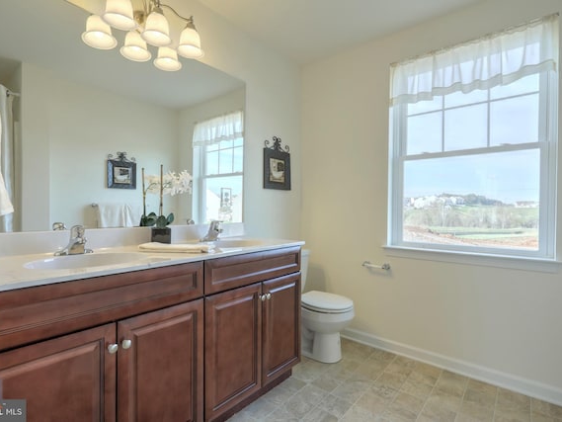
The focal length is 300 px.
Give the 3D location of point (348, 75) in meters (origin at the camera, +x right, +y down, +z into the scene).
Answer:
(0.57, -1.16, 2.60)

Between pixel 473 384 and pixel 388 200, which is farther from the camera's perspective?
pixel 388 200

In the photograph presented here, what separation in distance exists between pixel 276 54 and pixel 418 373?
2.69m

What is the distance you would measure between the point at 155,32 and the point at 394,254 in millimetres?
2151

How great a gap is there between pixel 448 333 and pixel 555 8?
2.10 metres

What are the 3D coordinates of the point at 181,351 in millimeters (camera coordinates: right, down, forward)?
(-428, 600, 1284)

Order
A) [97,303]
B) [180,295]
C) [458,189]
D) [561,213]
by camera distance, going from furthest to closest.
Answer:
[458,189]
[561,213]
[180,295]
[97,303]

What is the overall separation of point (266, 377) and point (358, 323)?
1.14 meters

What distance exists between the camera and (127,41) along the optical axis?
5.22 ft

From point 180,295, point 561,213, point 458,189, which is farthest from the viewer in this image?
point 458,189

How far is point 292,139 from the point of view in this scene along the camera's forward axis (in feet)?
9.20

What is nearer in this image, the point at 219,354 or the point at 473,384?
the point at 219,354

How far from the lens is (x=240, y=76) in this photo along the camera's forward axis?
2.27 metres

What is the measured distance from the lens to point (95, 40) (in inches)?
58.4

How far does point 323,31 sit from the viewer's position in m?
2.31

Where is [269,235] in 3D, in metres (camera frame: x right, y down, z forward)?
(-0.10, 0.21, 2.57)

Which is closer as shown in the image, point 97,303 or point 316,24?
point 97,303

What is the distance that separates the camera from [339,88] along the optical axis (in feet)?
8.69

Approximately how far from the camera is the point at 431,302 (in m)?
2.24

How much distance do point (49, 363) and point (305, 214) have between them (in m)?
2.24

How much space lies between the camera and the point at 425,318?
226cm

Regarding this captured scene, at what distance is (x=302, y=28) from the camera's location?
2.27 m

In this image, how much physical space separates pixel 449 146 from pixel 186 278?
199 cm
